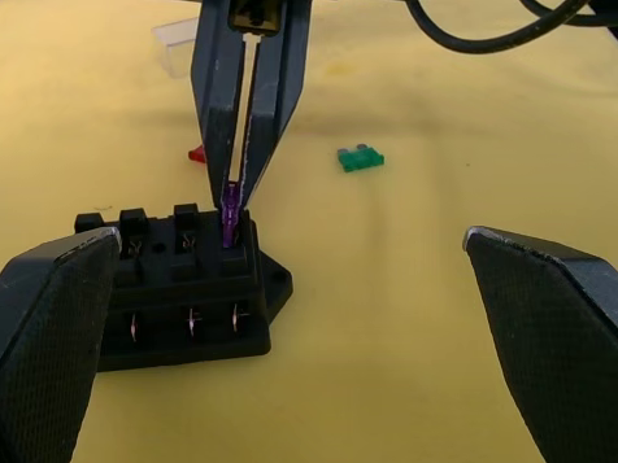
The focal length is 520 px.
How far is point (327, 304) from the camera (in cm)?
16.9
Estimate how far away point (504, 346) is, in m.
0.09
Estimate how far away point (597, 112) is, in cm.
24.6
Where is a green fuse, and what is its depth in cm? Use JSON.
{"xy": [360, 160], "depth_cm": 22.6}
